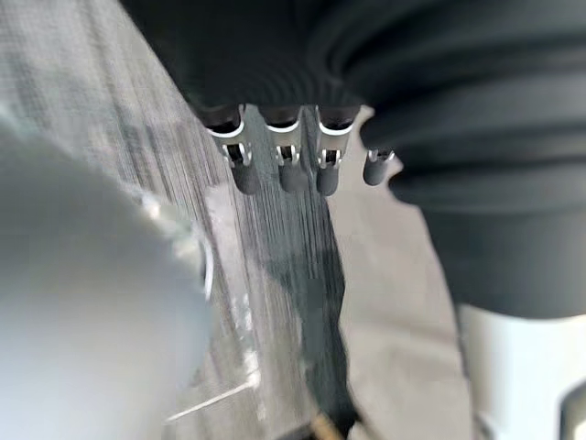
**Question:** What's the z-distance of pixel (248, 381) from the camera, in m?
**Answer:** Around 0.695 metres.

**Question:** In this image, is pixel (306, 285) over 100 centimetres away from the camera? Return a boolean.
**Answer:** false

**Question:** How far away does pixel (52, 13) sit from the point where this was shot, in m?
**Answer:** Approximately 0.459 metres.

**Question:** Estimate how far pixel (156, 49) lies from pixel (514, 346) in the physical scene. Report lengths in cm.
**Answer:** The distance is about 10.7 centimetres.

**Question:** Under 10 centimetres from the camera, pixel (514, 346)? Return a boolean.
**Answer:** true

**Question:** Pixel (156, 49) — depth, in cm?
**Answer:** That's 6.6 centimetres.

